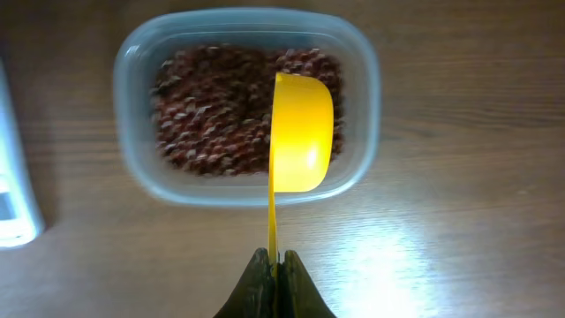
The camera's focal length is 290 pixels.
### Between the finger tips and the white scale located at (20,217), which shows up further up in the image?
The white scale located at (20,217)

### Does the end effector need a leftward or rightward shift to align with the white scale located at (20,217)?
Left

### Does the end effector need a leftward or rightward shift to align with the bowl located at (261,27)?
Left

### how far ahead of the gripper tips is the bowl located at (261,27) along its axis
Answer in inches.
Roughly 7.4 in

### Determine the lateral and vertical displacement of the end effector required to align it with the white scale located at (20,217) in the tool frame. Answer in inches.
Left 8.3 in and down 2.7 in

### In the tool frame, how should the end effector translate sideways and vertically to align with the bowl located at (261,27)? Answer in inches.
Left 0.6 in and up 2.8 in

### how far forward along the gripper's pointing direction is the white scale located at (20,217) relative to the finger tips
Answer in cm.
Roughly 11.6 cm

